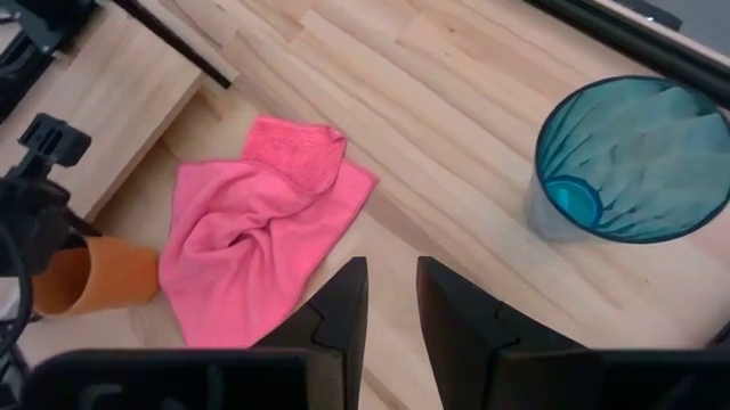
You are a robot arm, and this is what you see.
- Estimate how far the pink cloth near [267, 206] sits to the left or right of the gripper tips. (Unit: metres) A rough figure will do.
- Left: 0.11 m.
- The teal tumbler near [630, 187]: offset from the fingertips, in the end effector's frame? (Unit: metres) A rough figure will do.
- Right: 0.19 m, down: 0.03 m, forward: 0.17 m.
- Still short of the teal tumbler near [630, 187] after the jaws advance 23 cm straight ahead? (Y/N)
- N.
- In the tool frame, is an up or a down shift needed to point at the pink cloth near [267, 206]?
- Down.
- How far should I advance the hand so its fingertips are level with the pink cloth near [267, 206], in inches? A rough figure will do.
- 11 in.
